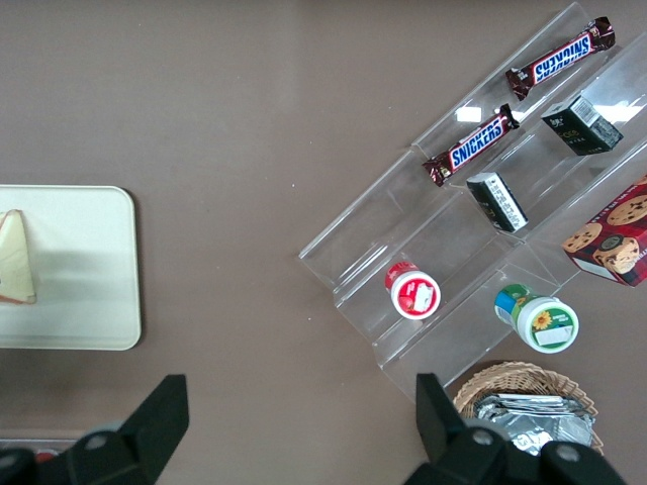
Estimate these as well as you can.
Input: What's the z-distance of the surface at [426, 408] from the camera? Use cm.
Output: about 12.5 centimeters
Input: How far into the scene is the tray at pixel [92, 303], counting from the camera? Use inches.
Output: about 24.3 inches
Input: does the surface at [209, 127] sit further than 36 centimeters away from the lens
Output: yes
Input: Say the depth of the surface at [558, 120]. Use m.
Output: about 0.474 meters
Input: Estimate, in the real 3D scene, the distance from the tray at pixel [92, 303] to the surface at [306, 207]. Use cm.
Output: about 36.1 centimeters
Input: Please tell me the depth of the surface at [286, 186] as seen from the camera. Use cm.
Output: about 58.8 centimeters
